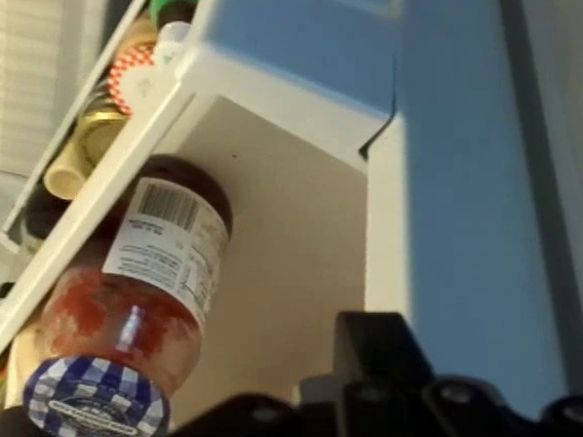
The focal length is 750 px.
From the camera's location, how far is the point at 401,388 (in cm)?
13.3

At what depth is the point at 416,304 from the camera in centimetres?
16.4

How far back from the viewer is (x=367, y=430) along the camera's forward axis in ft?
0.373

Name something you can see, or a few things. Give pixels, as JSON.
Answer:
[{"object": "blue-lidded jar", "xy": [121, 324]}]

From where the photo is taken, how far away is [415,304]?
16.4 centimetres

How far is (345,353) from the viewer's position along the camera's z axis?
150 millimetres

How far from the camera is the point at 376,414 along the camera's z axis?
12.0 centimetres

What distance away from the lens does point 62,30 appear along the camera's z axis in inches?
29.25

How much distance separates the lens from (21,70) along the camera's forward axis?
2.534ft
